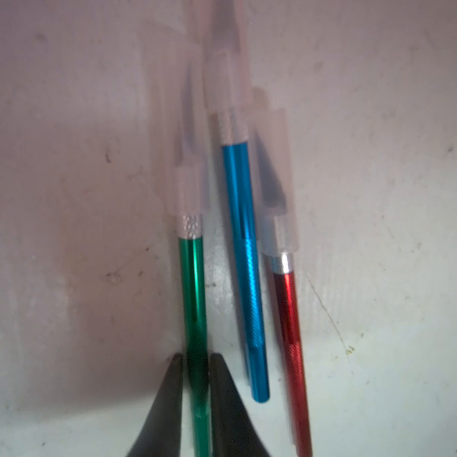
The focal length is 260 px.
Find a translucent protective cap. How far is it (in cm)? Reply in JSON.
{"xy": [269, 149], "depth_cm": 7.8}
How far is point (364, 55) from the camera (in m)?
0.079
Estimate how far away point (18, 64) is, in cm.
6.3
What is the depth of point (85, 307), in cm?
8.3
